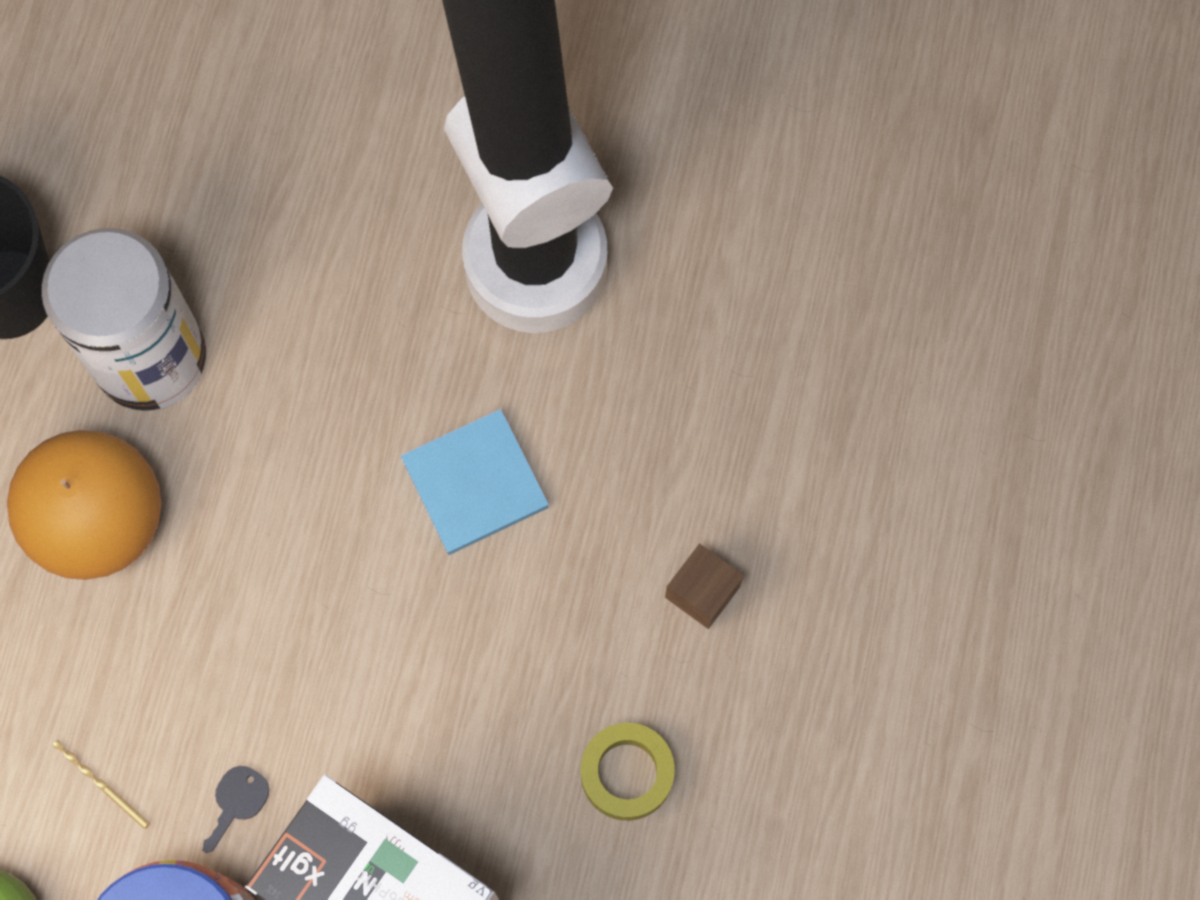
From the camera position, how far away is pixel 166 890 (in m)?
1.042

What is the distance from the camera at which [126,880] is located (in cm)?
104.4

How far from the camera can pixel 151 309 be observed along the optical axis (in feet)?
3.621

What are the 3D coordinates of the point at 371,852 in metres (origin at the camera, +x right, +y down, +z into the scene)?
(-0.108, 0.189, 0.998)

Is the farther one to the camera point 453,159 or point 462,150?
point 453,159

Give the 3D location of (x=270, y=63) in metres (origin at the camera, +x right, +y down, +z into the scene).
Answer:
(-0.198, -0.232, 1.276)

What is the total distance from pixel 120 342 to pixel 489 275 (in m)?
0.216

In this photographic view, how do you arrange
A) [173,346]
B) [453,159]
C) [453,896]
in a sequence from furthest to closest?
[453,159] → [173,346] → [453,896]

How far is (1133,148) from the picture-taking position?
126.2 cm

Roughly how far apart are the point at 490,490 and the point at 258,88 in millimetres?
289

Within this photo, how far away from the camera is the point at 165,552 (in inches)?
46.95

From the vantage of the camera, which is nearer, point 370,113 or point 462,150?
point 462,150

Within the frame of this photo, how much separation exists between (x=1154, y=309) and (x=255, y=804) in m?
0.584

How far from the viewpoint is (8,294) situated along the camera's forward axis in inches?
45.21

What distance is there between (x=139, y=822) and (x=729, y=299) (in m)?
0.443

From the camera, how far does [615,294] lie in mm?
1236

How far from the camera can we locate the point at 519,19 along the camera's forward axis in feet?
2.922
